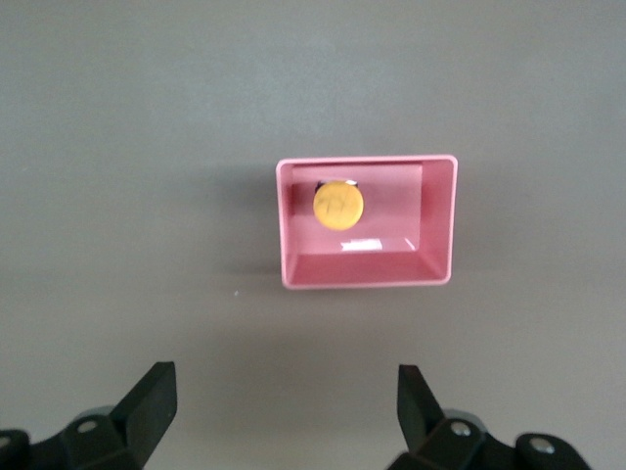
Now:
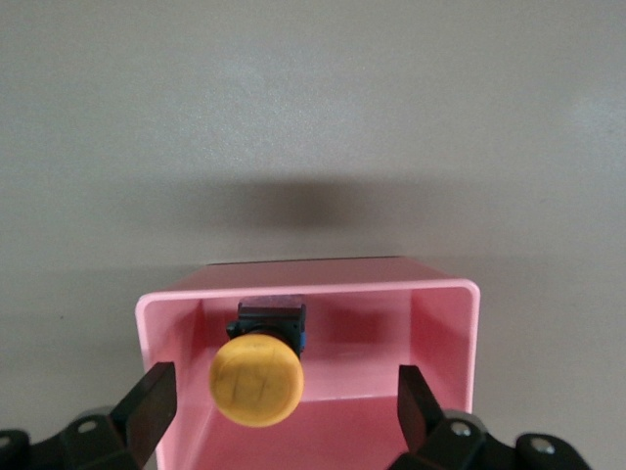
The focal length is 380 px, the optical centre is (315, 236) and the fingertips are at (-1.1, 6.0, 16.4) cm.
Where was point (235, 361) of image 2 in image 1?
[328, 192]
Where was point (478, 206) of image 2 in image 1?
[466, 127]
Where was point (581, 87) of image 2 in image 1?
[533, 50]
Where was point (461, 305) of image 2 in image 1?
[446, 173]
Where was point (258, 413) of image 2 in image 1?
[339, 220]
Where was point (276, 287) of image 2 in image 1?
[347, 157]
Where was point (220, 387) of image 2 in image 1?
[320, 206]
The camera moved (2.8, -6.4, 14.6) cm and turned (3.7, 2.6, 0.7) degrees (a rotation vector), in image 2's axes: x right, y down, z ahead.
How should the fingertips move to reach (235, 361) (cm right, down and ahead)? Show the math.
Match in image 1: (328, 192)
Lens distortion: small
Without the rotation = (328, 192) rotated by (-3.7, -2.6, -0.7) degrees = (310, 217)
Shift in y = 217 − 361 = -144 px
Pixels from centre = 217 − 236 = -19 px
Depth = (focal length × move down − pixels from centre × move ahead) / shift = (380 × (-6.4) − (-19) × 14.6) / (-144) = (-2432 − (-277.4)) / (-144) = -2154.6 / (-144) = 15.0 cm
Right of the camera = (x − centre x) × depth / focal length = (235 − 315) × 15.0 / 380 = -3.2 cm
Down from the camera = (y − centre y) × depth / focal length = (361 − 236) × 15.0 / 380 = 4.9 cm
From the fingertips = (right, down, depth) − fingertips = (-3.2, 4.9, 15.0) − (-1.1, 6.0, 16.4) = (-2.1, -1.1, -1.4) cm
Would the fingertips close on that exact spot? maybe
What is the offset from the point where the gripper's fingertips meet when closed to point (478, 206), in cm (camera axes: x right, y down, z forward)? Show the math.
Match in image 1: (466, 127)
Lens distortion: small
Without the rotation = (466, 127) rotated by (-3.7, -2.6, -0.7) degrees = (443, 153)
Shift in y = 153 − 206 = -53 px
Pixels from centre = 153 − 236 = -83 px
Depth = (focal length × move down − pixels from centre × move ahead) / shift = (380 × (-6.4) − (-83) × 14.6) / (-53) = (-2432 − (-1211.8)) / (-53) = -1220.2 / (-53) = 23.0 cm
Right of the camera ≈ 10.0 cm
Down from the camera ≈ -1.9 cm
From the fingertips = (right, down, depth) − fingertips = (10.0, -1.9, 23.0) − (-1.1, 6.0, 16.4) = (11.1, -7.9, 6.6) cm
Would the fingertips close on that exact spot? no
